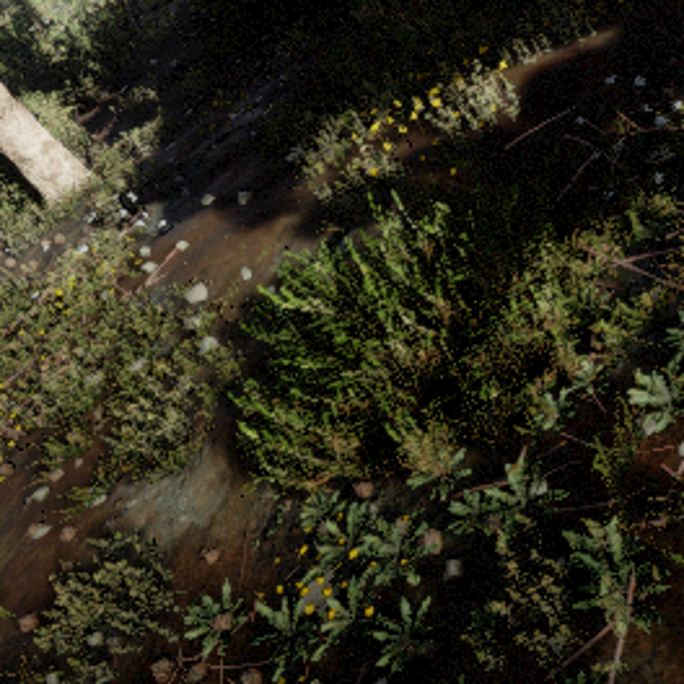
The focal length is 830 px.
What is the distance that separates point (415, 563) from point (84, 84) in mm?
6935

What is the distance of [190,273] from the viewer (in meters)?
4.51

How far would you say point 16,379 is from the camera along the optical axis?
4941 mm

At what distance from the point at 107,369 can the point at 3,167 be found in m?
3.78

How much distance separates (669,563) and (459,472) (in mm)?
772

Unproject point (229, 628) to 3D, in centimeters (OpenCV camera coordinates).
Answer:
(-34, 95, 299)

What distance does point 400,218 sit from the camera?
3610mm

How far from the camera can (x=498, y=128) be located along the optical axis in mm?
3606

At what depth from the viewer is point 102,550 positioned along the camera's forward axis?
11.8ft

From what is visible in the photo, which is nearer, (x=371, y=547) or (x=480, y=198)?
(x=371, y=547)

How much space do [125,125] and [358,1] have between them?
255 centimetres

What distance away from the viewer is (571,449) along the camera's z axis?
262cm

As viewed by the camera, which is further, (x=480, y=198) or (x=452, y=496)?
(x=480, y=198)

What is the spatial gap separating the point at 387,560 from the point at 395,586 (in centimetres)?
10

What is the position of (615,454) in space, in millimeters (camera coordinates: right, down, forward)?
(818, 332, 2386)

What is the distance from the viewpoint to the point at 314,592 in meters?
2.87

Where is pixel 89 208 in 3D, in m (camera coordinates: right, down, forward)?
(-1.78, -1.00, 6.41)

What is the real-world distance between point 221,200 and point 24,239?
7.51 feet

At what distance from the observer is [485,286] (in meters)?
2.92

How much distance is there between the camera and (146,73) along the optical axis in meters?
8.08
